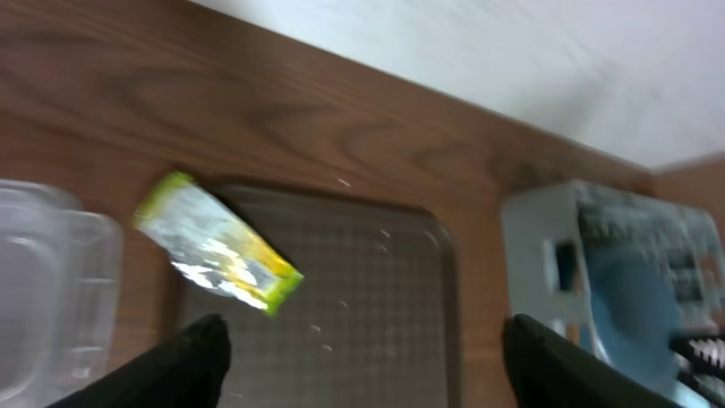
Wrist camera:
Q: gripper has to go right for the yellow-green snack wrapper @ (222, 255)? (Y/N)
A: N
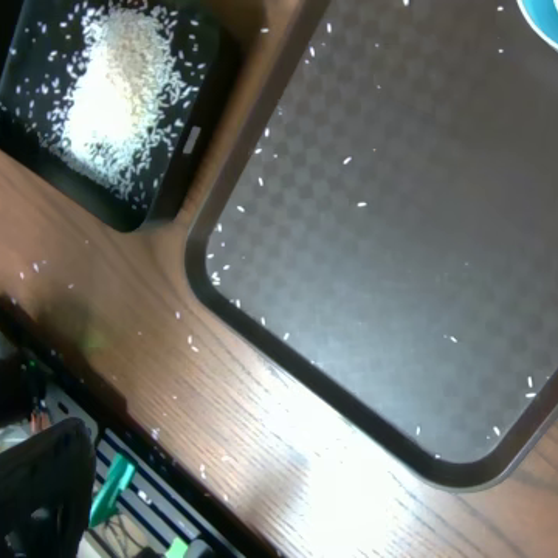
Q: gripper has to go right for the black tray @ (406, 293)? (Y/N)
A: Y
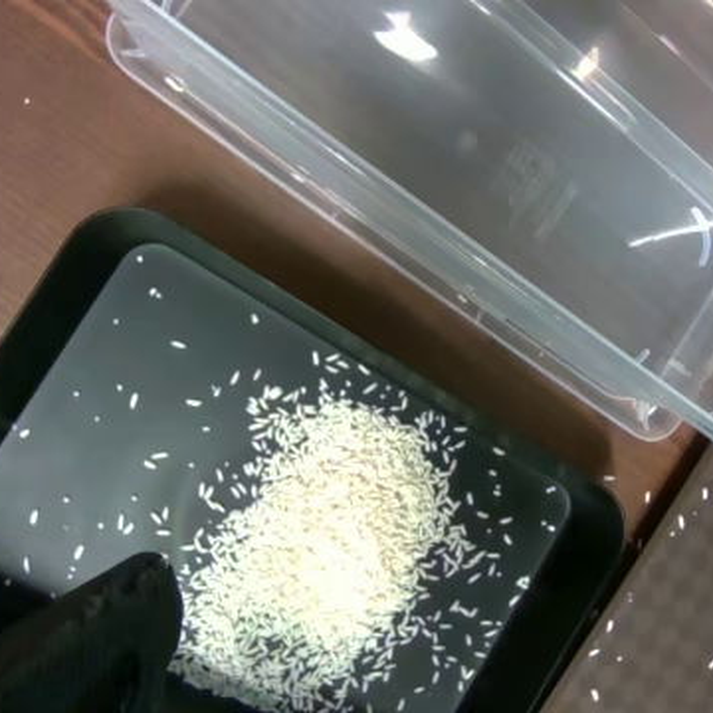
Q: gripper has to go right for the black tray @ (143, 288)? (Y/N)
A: N
